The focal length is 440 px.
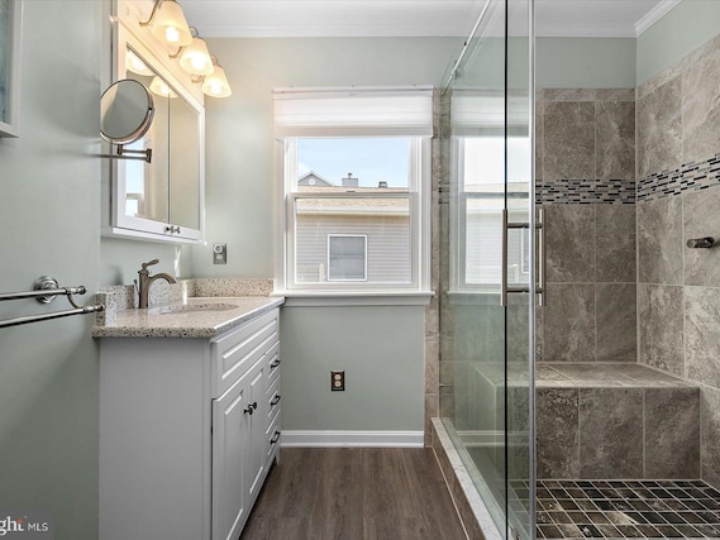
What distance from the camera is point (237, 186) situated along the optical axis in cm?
268

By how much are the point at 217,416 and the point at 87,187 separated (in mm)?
876

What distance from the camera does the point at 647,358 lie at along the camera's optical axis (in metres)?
2.46

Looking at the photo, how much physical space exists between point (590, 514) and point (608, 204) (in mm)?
1693

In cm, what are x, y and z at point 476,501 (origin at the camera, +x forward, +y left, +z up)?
(172, -46, -91)

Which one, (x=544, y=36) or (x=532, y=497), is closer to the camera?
(x=532, y=497)

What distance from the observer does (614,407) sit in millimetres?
2053

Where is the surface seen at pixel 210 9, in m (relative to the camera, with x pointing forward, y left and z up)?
(2.47, 0.83, 1.45)

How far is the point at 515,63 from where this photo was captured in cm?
140

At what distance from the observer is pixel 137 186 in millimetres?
1843

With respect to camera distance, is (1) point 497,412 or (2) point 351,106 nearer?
(1) point 497,412

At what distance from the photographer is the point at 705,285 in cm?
206

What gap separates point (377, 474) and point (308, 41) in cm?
249

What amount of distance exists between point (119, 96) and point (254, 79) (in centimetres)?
125

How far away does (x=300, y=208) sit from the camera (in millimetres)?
2715

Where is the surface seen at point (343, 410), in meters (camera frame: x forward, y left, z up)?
(2.64, 0.10, -0.84)

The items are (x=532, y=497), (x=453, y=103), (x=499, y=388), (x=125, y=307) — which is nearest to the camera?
(x=532, y=497)

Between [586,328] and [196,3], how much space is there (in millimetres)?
2870

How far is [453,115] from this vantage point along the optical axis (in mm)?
2334

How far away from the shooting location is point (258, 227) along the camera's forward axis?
8.79 ft

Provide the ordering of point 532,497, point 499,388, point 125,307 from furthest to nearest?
point 125,307 → point 499,388 → point 532,497

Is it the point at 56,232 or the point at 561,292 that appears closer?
the point at 56,232

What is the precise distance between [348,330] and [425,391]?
0.59 meters
